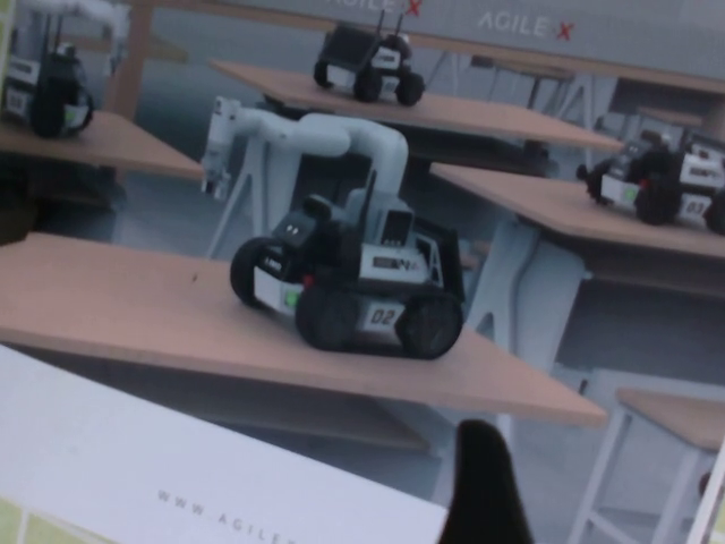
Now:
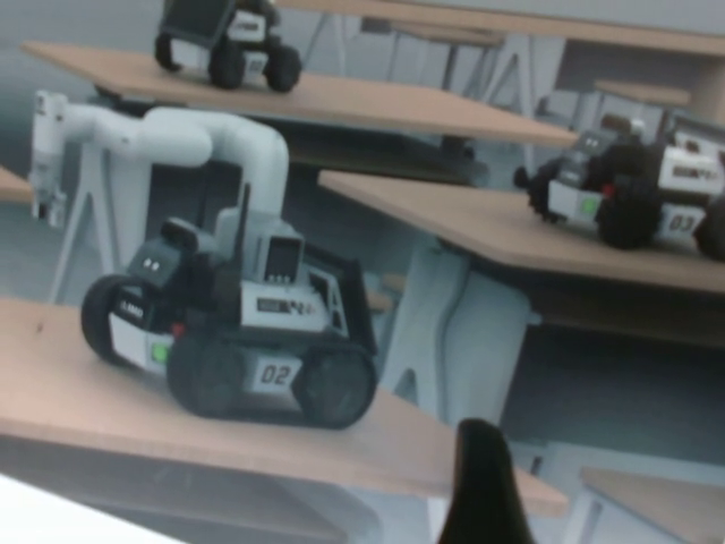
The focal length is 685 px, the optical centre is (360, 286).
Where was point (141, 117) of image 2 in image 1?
[297, 119]
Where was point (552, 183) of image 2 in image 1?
[604, 176]
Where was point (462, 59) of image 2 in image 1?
[543, 88]
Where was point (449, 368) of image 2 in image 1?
[520, 313]
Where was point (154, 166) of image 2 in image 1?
[303, 155]
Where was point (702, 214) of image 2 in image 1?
[709, 202]
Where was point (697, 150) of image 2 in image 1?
[706, 157]
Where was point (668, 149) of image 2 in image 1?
[687, 155]
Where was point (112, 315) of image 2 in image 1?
[256, 268]
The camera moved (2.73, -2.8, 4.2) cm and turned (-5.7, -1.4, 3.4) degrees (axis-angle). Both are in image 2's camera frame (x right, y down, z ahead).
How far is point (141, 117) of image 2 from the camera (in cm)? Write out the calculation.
In image 1: (297, 119)
Lens distortion: small
Corrected for the turn = (297, 119) rotated by (5.7, 1.4, -3.4) degrees = (300, 49)
Shift in x = 300 - 141 = 159 px
Pixels from centre = 300 - 360 = -60 px
Depth = (focal length · move right - pixels from centre · move ahead) / shift = (685 · 2.73 - (-60) · 4.2) / 159 = (1870.05 - (-252)) / 159 = 2122.05 / 159 = 13.3 cm
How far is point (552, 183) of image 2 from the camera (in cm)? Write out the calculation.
In image 1: (604, 176)
Lens distortion: small
Corrected for the turn = (604, 176) rotated by (5.7, 1.4, -3.4) degrees = (620, 88)
Shift in y = 88 - 183 = -95 px
Pixels from centre = 88 - 286 = -198 px
Depth = (focal length · move down - pixels from centre · move ahead) / shift = (685 · (-2.8) - (-198) · 4.2) / (-95) = (-1918 - (-831.6)) / (-95) = -1086.4 / (-95) = 11.4 cm
